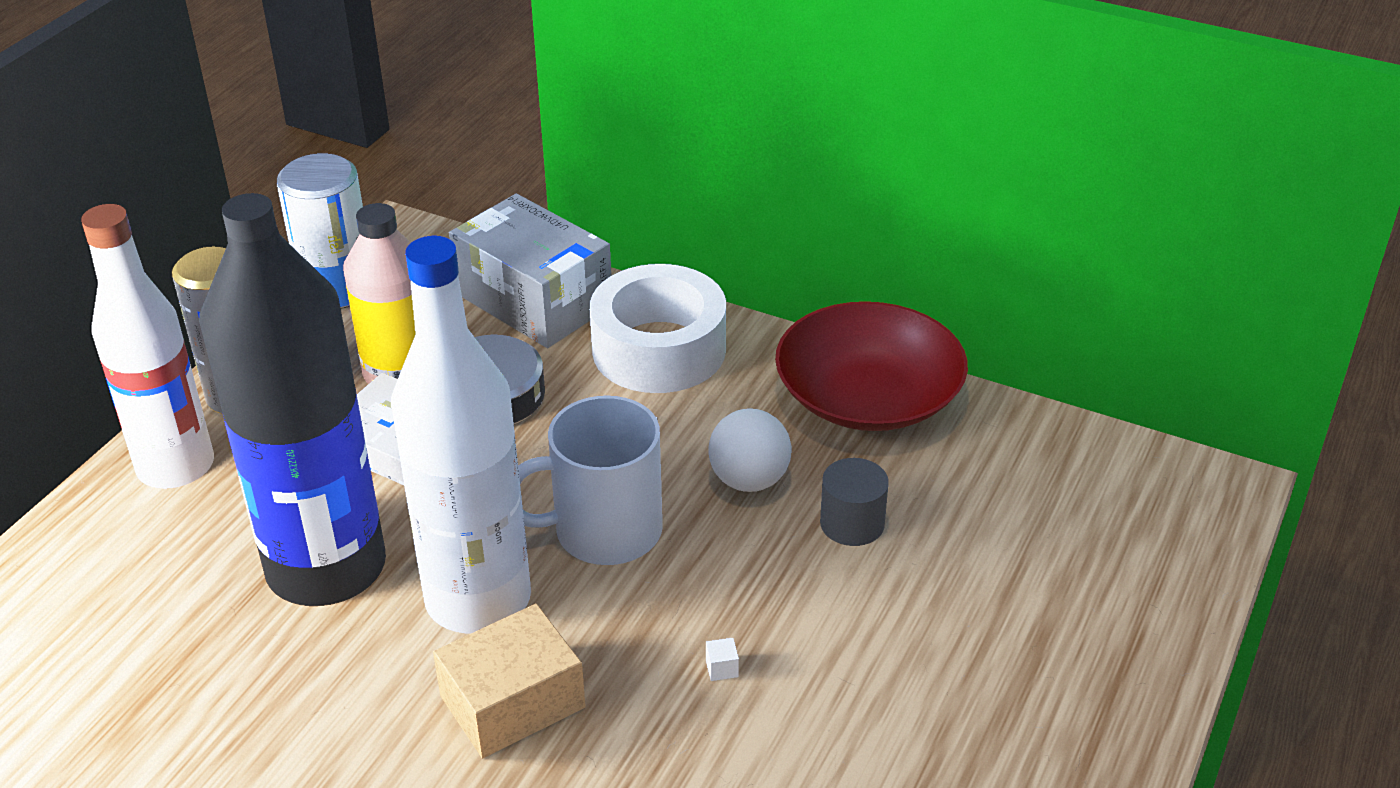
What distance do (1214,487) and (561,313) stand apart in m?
0.541

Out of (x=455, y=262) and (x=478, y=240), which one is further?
(x=478, y=240)

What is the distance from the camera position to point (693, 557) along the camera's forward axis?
1216 millimetres

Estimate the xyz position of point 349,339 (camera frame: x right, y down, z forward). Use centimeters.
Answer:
(-29.8, -4.6, 141.3)

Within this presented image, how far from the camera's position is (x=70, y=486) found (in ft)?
4.192

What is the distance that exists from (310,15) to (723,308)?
1848 mm

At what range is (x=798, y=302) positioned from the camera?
1.810 meters

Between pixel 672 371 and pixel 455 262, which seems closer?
pixel 455 262

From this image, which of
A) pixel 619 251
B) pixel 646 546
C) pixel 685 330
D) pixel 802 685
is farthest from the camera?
pixel 619 251

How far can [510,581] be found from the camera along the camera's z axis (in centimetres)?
114.7

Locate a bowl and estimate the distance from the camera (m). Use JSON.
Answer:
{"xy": [871, 365], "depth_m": 1.375}

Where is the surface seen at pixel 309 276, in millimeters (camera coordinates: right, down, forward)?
(-246, -74, 1047)

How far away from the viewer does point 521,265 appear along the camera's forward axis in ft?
4.520

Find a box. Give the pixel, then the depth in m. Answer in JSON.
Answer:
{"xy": [509, 679], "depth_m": 1.070}

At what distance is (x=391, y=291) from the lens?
4.249 feet

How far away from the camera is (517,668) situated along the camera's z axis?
42.39 inches

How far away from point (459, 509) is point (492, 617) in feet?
0.356

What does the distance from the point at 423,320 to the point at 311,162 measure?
0.443m

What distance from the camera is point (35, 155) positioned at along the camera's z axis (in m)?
1.442
